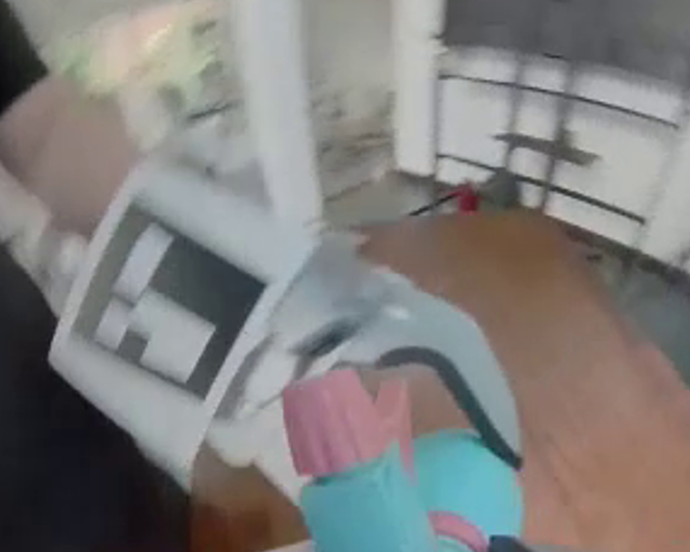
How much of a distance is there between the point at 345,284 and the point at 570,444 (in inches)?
12.14

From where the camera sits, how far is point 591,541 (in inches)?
8.23

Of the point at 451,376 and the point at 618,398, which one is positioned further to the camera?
the point at 618,398

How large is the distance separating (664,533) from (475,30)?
1.712 meters

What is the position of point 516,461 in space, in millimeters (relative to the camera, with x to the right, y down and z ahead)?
(81, 89, 149)

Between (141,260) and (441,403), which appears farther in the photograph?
(441,403)

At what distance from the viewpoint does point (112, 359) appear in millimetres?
115

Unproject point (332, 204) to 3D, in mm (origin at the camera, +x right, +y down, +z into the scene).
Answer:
(-90, -495, 2627)

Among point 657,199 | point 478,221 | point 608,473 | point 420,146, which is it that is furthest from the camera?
point 420,146

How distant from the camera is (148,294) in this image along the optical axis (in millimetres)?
113

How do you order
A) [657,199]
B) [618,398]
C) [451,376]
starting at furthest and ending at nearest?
[657,199]
[618,398]
[451,376]

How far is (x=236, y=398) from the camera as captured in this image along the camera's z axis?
15.0cm

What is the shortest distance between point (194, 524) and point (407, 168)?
248.0 centimetres

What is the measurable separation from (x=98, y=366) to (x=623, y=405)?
43.8 centimetres

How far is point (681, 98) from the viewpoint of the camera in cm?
94.7

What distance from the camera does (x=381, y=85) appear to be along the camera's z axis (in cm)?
399.8

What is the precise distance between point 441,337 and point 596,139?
162.1 cm

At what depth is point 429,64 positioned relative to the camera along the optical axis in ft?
6.448

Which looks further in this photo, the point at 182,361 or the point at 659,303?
the point at 659,303

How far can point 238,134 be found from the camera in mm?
4033

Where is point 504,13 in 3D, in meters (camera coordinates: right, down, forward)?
(0.539, -1.039, 1.222)

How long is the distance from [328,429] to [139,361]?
86mm

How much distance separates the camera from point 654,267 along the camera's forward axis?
1.306m
